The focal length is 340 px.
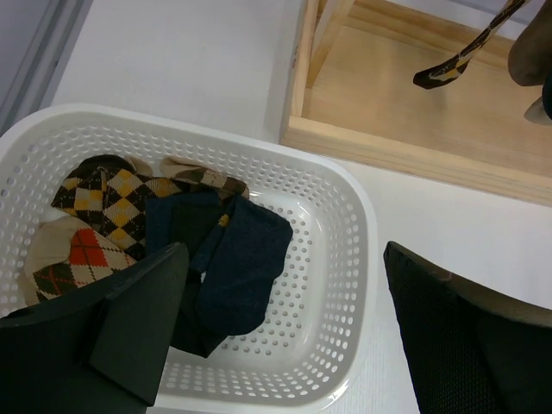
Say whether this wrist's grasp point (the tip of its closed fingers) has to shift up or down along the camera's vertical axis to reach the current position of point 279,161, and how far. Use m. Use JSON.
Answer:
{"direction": "up", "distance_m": 0.066}

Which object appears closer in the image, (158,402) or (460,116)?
(158,402)

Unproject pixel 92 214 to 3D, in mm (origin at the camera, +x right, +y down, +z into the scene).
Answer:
(-183, 7, 326)

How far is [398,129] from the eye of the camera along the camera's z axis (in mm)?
476

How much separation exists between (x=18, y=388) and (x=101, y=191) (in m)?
0.305

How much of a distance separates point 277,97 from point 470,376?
0.422 m

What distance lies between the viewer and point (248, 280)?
348 mm

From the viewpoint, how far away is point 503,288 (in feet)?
1.455

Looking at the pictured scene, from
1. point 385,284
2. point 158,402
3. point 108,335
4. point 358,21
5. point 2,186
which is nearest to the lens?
point 108,335

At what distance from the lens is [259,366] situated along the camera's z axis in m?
0.354

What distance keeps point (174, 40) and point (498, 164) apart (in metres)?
0.494

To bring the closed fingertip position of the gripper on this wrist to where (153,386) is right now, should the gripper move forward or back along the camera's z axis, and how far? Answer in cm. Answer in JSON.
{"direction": "back", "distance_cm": 3.6}

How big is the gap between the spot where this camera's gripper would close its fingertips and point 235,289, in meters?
0.207

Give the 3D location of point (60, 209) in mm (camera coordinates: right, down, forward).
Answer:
(-215, 2, 327)

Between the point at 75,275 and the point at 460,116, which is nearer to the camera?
the point at 75,275

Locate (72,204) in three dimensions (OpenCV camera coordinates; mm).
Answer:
(-204, -3, 326)

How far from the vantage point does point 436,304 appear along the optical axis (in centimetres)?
9.7

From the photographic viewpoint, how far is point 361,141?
1.317ft

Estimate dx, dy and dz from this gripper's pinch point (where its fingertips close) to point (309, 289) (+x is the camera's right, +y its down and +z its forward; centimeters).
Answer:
(3.2, 7.5, 23.8)

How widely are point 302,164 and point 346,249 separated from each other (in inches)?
4.11

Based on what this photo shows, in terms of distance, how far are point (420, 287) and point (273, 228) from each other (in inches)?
10.82

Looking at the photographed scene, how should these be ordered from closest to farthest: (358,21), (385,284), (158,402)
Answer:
(158,402) → (385,284) → (358,21)

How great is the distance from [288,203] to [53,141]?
25.1 cm

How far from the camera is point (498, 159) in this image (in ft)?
1.631

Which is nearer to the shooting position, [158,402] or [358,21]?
[158,402]

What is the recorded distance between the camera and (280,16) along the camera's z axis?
49.2 centimetres

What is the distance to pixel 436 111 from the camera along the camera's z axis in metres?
0.498
